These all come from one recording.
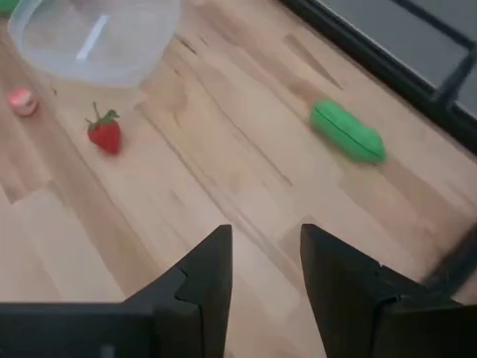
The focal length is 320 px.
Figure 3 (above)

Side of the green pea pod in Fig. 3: right.
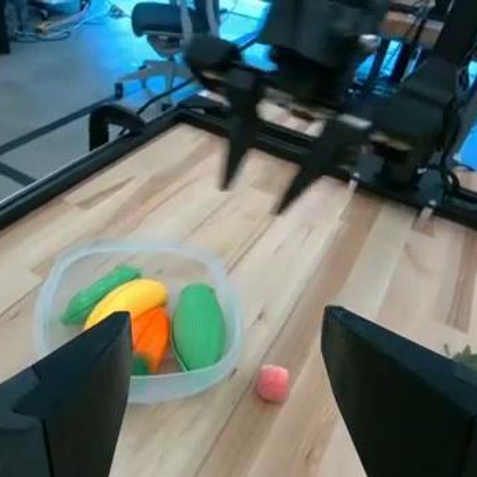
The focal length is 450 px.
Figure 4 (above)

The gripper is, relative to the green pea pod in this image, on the right.
